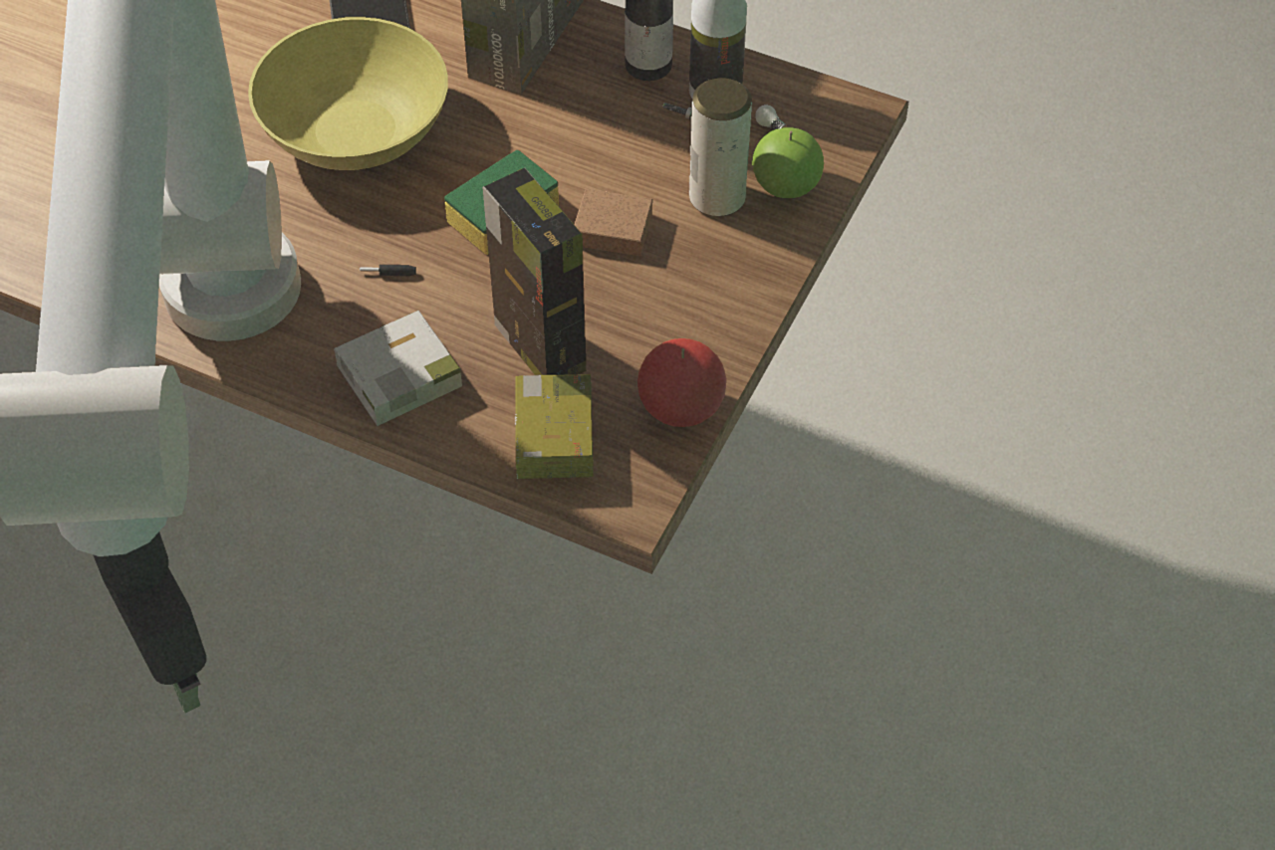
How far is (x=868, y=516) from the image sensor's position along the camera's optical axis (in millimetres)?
2604

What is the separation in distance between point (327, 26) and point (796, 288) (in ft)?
1.75

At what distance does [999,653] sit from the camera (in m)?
2.48

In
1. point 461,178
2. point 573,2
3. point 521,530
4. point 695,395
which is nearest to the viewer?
point 695,395

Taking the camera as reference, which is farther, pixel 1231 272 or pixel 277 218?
pixel 1231 272

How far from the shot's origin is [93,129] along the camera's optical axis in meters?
1.29

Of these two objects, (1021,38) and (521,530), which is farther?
(1021,38)

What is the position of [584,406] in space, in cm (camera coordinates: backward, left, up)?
(-169.6, 4.5, 1.6)

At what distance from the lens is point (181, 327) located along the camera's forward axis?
1.78 m

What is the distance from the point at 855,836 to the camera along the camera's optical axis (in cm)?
233.4

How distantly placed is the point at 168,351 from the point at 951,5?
180.1 centimetres

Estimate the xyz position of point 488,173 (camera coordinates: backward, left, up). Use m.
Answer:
(-1.853, 0.139, 0.235)

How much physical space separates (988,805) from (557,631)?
1.869 feet

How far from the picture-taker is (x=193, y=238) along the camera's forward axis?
66.62 inches

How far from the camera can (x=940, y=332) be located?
2.79 m

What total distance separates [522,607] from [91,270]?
1.33 m

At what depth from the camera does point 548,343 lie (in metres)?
1.70
